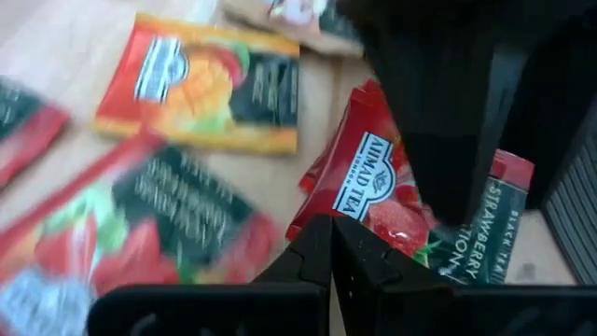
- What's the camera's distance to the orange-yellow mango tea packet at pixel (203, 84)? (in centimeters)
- approximately 12 centimeters
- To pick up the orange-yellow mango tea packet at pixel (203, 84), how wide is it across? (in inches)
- approximately 3 inches
